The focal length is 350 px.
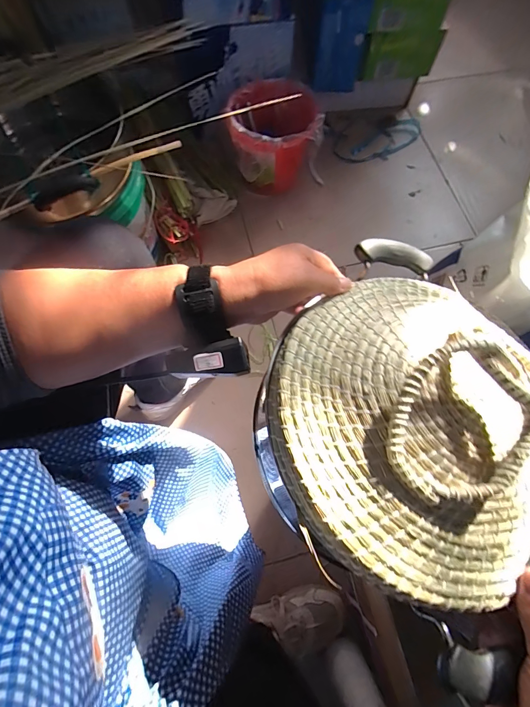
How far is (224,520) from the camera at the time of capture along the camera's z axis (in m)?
0.616

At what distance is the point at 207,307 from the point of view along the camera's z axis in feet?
0.922

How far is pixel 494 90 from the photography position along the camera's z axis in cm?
120.1

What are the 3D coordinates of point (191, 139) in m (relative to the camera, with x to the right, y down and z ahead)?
(-0.212, -0.620, 1.007)

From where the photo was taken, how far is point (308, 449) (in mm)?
251

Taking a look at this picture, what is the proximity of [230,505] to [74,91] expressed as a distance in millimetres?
800

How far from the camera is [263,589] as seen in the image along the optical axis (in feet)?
2.148

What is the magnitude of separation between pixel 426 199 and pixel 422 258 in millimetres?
732

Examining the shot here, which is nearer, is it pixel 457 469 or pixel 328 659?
pixel 457 469

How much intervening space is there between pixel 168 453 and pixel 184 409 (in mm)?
283

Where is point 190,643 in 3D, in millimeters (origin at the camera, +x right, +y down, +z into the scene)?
(-76, 298, 357)

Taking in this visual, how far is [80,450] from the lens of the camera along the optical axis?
37.1cm

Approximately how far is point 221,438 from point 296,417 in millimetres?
523

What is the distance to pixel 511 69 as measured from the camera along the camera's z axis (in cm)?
114.2

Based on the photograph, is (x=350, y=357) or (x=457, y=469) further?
(x=350, y=357)

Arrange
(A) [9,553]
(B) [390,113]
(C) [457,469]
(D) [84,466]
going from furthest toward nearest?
(B) [390,113], (D) [84,466], (C) [457,469], (A) [9,553]

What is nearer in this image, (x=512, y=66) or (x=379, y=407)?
(x=379, y=407)

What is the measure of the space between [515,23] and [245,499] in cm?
148.1

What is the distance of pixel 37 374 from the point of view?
0.277m

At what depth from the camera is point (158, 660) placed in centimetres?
32.9

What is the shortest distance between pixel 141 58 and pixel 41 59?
0.561 ft

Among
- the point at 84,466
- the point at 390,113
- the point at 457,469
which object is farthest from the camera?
the point at 390,113

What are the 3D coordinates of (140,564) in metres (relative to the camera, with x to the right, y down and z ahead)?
(-0.131, 0.224, 0.368)
